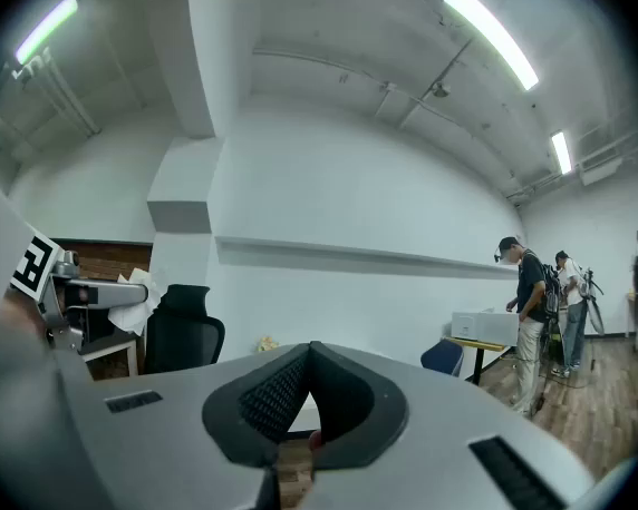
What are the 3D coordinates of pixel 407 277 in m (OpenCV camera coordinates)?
(0.781, 0.196, 1.389)

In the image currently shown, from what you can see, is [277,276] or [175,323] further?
[277,276]

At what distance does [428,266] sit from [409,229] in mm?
484

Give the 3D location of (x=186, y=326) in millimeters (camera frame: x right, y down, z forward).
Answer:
(-631, 344, 634)

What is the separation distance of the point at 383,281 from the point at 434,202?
100.2cm

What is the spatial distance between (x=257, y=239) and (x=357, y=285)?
2.596 feet

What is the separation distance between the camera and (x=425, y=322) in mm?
1350

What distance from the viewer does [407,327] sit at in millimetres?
1289

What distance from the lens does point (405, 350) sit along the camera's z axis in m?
1.24

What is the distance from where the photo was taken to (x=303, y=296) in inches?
44.57

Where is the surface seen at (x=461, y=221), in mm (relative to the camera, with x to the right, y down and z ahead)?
(1589, -388, 1571)

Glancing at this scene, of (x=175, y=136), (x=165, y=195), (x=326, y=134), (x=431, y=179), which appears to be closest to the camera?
(x=165, y=195)

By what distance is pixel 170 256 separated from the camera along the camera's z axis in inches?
31.29

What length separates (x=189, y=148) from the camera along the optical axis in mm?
816

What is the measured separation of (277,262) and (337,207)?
568mm

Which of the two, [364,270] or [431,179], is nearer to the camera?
[364,270]

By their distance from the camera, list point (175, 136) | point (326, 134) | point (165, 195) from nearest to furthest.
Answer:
point (165, 195) < point (175, 136) < point (326, 134)

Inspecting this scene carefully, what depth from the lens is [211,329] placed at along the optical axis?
0.65 meters

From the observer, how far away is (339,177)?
1.24 meters

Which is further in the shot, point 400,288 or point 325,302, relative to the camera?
point 400,288

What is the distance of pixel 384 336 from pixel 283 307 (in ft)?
2.71

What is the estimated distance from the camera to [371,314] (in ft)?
4.04

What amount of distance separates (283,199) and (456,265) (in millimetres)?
1921
